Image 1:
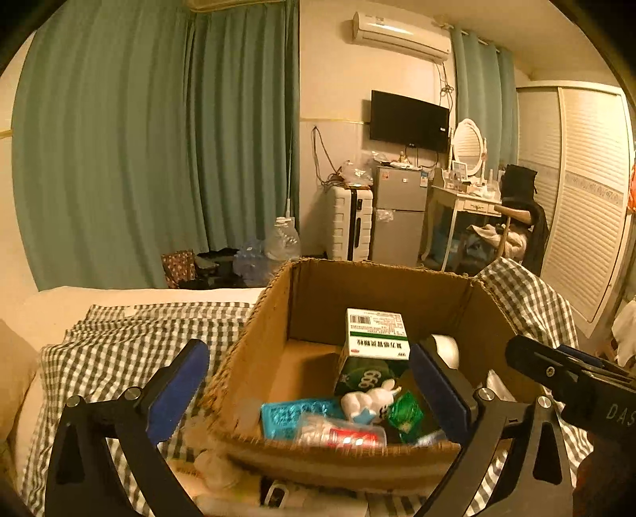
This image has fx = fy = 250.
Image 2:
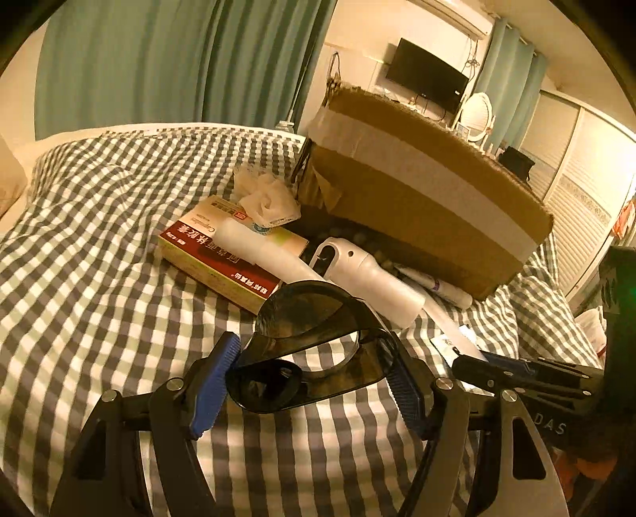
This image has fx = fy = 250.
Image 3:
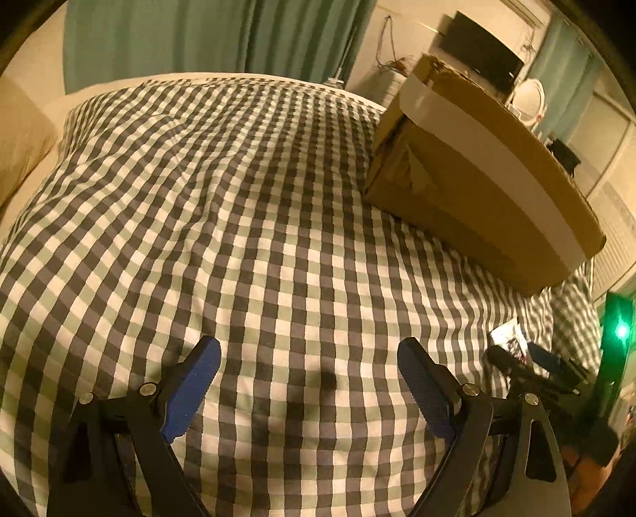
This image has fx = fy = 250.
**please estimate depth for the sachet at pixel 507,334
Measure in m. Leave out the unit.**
0.18

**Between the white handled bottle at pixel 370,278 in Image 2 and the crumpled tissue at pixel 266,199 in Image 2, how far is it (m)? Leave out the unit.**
0.11

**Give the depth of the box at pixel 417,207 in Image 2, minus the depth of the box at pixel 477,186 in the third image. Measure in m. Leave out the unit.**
0.04

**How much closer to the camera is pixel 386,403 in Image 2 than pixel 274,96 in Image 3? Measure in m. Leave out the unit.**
0.16

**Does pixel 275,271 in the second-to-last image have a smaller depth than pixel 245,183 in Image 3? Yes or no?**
yes

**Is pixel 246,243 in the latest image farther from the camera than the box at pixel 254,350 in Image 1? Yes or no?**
no

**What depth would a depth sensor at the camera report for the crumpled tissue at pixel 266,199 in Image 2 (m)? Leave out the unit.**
0.20

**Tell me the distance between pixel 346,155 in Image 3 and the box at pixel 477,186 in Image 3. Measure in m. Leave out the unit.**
0.16

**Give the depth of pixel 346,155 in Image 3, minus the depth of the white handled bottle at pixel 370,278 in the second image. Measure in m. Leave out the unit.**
0.07

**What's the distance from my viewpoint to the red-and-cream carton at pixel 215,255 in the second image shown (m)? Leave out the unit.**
0.17

